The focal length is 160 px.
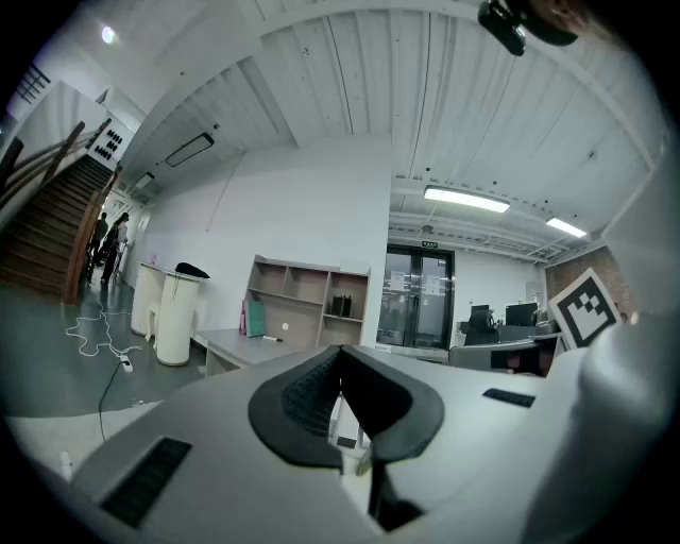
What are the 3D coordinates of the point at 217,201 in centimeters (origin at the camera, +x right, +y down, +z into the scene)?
(-149.0, -84.0, 161.5)

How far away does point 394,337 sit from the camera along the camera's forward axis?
10.448ft

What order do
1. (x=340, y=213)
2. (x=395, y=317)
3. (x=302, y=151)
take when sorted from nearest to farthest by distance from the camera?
(x=340, y=213)
(x=302, y=151)
(x=395, y=317)

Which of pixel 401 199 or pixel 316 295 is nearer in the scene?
pixel 316 295

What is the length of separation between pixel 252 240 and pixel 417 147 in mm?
1977

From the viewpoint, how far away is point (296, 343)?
1.063 meters

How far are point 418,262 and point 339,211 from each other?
2881mm

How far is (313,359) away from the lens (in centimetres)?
8.6

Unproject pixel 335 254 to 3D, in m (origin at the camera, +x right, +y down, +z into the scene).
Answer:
(-0.022, -0.109, 1.160)

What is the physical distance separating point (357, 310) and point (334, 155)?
1.473 metres

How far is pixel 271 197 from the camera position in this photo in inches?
55.93

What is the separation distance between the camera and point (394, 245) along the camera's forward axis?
11.848ft

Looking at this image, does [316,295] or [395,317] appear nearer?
[316,295]

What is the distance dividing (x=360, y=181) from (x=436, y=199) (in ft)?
3.479

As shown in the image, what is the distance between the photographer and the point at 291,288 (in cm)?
114.2

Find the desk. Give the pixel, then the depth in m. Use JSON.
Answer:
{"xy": [228, 341], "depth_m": 0.805}

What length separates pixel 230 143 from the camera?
5.215 feet

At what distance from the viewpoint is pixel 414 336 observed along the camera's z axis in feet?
10.220
